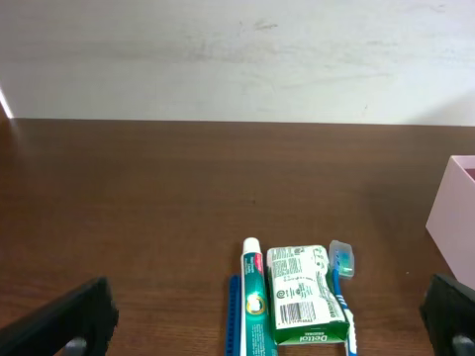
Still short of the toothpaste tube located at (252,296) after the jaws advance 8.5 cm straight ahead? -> Yes.
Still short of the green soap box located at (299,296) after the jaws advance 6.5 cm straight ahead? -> Yes.
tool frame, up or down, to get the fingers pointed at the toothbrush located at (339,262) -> For pointing at the toothbrush located at (339,262), the required vertical shift in the end effector's frame is down.
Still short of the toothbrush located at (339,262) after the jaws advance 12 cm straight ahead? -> Yes.
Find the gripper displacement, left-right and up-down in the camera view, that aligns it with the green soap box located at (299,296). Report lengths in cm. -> Relative to where the gripper currently aims, the green soap box located at (299,296) lies 2.2 cm right and 12.0 cm down.
